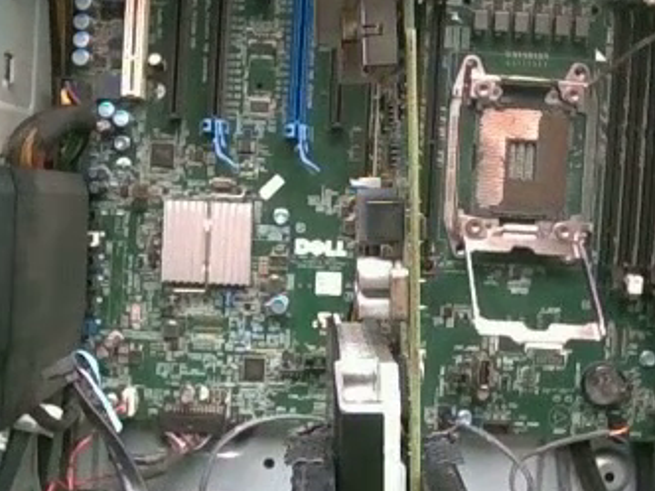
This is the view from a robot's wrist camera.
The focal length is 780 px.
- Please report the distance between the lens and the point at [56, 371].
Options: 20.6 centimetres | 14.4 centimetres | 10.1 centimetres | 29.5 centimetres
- 29.5 centimetres
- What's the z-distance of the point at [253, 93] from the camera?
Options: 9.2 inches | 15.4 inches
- 15.4 inches
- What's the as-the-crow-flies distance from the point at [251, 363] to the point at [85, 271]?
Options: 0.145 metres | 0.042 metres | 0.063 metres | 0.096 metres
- 0.096 metres
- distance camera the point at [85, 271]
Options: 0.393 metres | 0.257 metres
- 0.393 metres
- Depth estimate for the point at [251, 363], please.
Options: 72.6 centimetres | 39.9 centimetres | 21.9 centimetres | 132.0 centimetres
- 39.9 centimetres
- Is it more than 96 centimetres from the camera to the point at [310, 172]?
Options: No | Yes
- No
